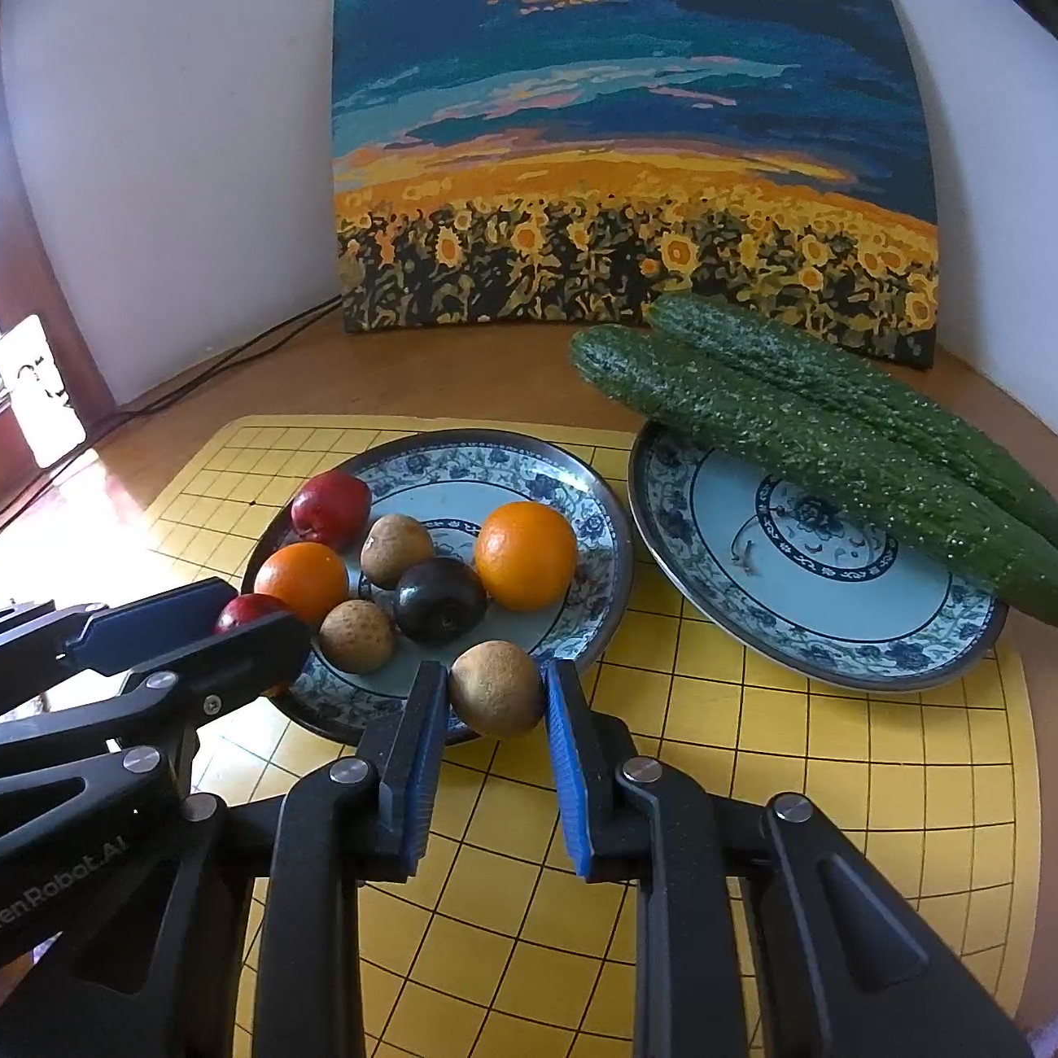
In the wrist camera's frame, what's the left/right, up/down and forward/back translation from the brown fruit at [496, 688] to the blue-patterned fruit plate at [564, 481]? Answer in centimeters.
2.7 right, 5.9 up, 9.2 forward
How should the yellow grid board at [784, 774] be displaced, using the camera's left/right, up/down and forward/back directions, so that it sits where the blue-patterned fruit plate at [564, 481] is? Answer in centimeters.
5.8 left, 9.4 up, 8.3 forward
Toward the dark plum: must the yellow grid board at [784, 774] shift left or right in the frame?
left
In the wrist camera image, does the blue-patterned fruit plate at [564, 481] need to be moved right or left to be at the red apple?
left
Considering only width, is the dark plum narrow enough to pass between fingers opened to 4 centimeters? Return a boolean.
true
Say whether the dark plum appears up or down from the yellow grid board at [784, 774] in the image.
up
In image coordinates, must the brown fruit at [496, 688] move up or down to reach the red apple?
up
